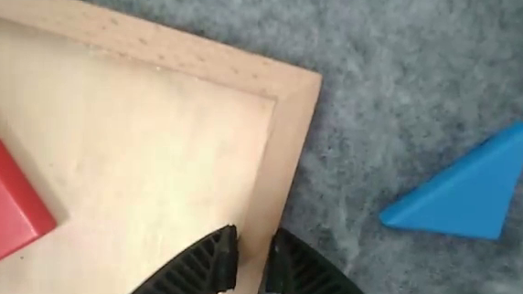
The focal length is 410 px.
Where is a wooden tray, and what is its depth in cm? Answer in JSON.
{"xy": [157, 135], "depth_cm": 12.2}
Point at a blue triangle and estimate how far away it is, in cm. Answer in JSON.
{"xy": [464, 201], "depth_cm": 12.0}
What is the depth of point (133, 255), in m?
0.130
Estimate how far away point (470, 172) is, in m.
0.118
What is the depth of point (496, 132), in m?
0.124
